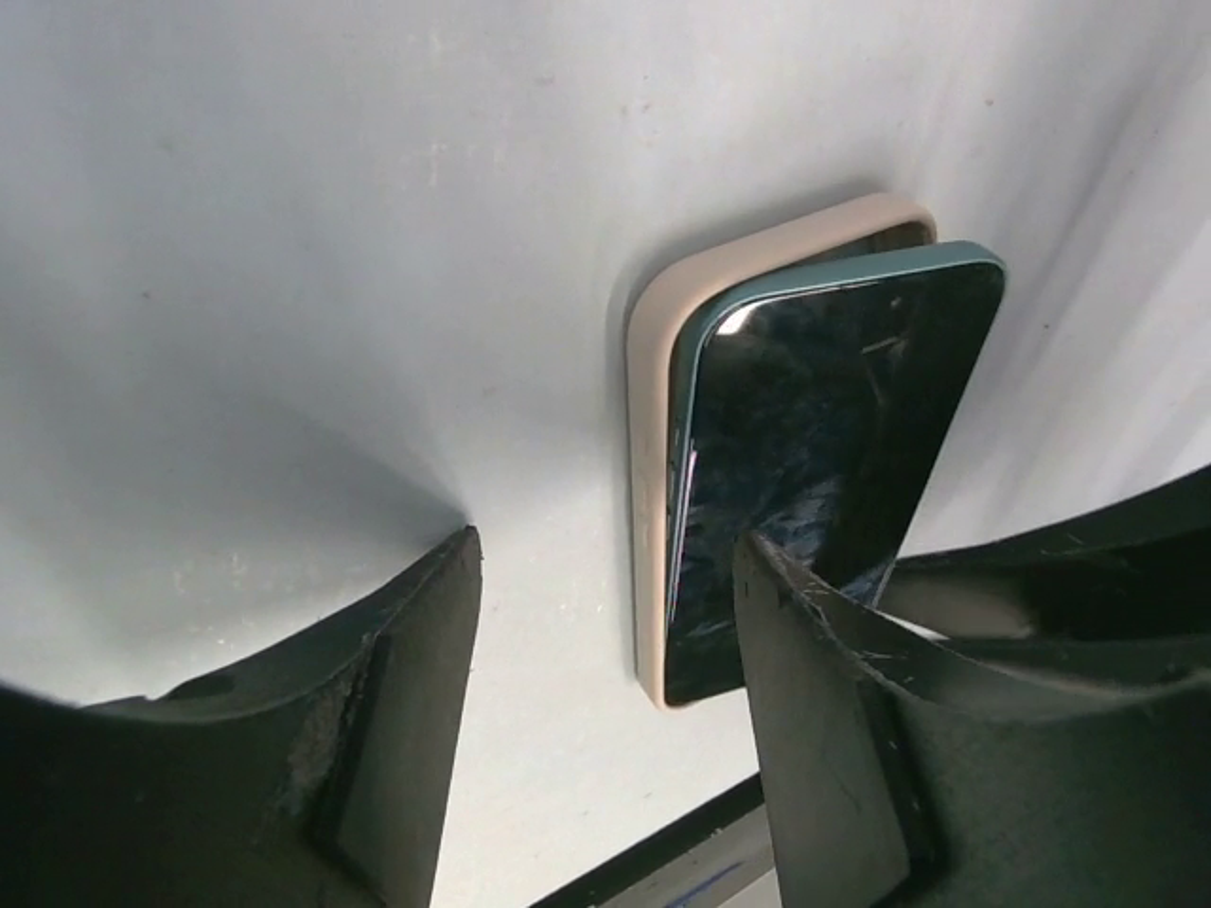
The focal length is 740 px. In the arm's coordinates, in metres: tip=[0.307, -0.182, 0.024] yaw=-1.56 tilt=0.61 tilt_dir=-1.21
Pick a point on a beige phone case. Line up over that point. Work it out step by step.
Beige phone case: at (894, 222)
Spot straight below the gripper: (559, 499)
Offset right in the image ≈ 0.076 m
Offset up in the image ≈ 0.049 m
Image right, in the arm's axes = (cos(yaw), sin(yaw)) = (cos(-1.56), sin(-1.56)) = (0.011, -1.000)
Image up, in the arm's axes = (-sin(yaw), cos(yaw)) = (1.000, 0.011)
Move = offset right * image right + offset up * image up = 0.076 * (0.011, -1.000) + 0.049 * (1.000, 0.011) = (0.050, -0.075) m
Goal = tip + move = (0.307, -0.182) + (0.050, -0.075) = (0.357, -0.257) m
Length of the move = sqrt(0.050^2 + (-0.075)^2) = 0.090 m
Lined up to begin with (within 0.02 m)? 0.090 >= 0.02, so no
